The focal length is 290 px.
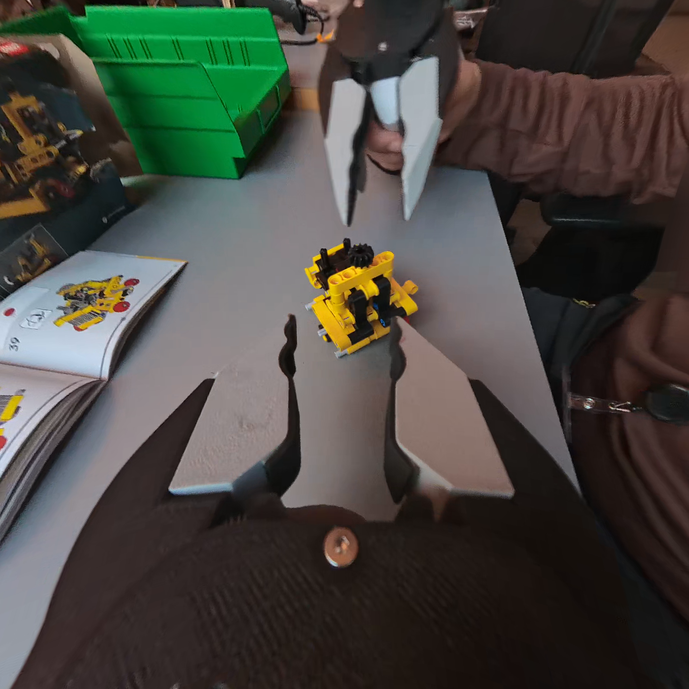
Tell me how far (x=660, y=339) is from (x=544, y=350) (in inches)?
4.44

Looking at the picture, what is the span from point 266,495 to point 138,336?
20.7 centimetres

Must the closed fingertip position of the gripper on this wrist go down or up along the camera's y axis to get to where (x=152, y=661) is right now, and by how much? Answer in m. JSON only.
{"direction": "down", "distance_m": 0.057}

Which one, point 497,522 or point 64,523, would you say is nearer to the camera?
point 497,522

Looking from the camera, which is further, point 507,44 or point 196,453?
point 507,44

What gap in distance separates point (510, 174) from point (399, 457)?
38.8 centimetres

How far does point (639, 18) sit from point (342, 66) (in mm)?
1011

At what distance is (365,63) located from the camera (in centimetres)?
20.3

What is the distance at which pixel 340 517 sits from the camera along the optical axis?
0.149 meters

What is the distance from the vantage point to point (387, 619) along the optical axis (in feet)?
0.138

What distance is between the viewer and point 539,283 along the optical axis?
0.851m

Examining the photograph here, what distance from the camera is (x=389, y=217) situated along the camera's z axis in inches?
11.41

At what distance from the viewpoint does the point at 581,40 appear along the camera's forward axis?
70.9 cm

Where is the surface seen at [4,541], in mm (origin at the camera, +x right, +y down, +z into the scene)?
(-169, 98, 144)

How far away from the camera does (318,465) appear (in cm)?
16.3

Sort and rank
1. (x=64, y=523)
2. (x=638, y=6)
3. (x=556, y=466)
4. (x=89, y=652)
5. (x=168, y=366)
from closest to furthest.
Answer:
(x=89, y=652) < (x=556, y=466) < (x=64, y=523) < (x=168, y=366) < (x=638, y=6)

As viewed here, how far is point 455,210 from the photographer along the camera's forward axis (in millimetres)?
294

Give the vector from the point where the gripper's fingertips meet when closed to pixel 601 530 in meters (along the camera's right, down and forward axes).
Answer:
(0.242, 0.190, 0.120)

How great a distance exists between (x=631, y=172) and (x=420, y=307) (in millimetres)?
300

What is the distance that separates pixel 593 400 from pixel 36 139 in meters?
0.504

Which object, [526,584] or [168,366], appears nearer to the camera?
[526,584]

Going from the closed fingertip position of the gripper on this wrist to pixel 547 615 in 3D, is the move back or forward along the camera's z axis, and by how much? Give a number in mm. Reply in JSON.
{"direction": "back", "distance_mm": 110}

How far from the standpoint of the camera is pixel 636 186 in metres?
0.319

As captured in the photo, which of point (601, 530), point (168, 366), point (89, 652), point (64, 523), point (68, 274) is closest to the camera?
point (89, 652)

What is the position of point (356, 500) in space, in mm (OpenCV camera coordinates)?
(6, 83, 153)

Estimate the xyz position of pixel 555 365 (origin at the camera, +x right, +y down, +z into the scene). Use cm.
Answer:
(26.0, 2.6, 35.6)

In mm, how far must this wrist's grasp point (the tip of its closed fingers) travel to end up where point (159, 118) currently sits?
304
